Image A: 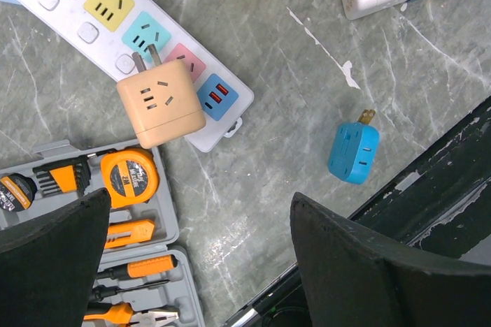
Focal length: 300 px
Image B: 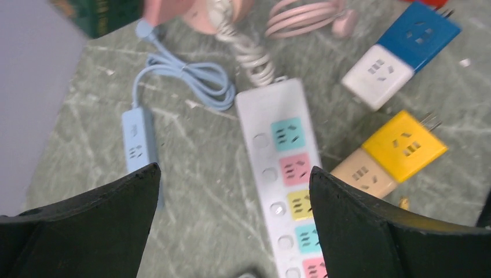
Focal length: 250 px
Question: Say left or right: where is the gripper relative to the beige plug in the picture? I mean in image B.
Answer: Left

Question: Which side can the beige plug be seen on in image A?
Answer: Left

